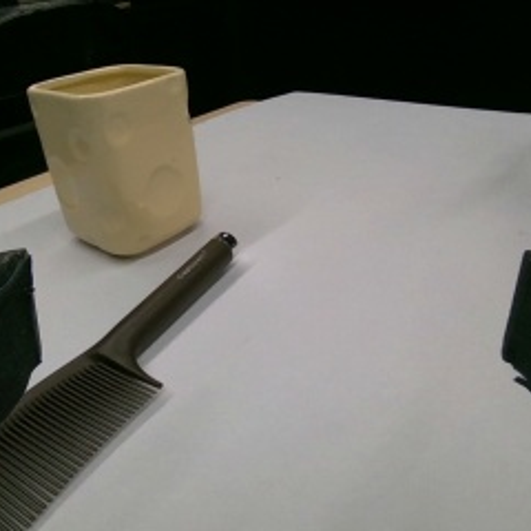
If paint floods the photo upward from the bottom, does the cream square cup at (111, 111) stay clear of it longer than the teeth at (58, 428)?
yes
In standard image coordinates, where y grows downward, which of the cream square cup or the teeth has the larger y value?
the teeth
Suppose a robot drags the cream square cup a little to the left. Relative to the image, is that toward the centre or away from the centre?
away from the centre
